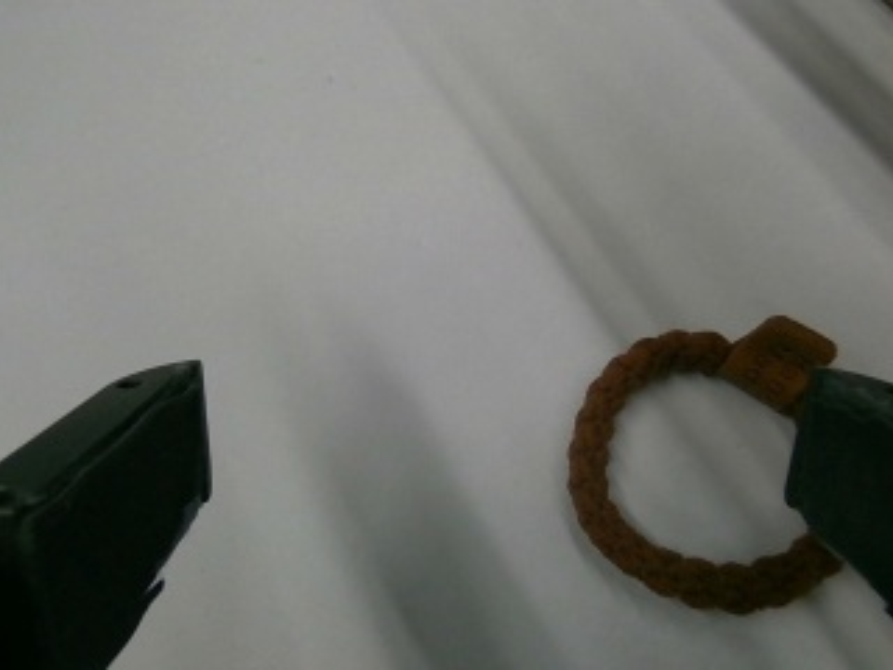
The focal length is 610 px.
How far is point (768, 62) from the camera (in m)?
0.142
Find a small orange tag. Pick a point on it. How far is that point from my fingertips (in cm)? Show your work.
Where the fingertips would meet: at (481, 381), depth ≈ 11.2 cm
Small orange tag: at (782, 350), depth ≈ 11.4 cm
Ahead = object depth - fingertip depth = 11.4 - 11.2 = 0.2 cm
Right of the fingertips ≈ 5.7 cm
Down from the fingertips ≈ -0.6 cm
Total distance = √(ahead² + right² + down²) = √(0.2² + 5.7² + (-0.6)²) = 5.7 cm
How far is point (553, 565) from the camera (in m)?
0.119
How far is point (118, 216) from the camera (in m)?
0.161
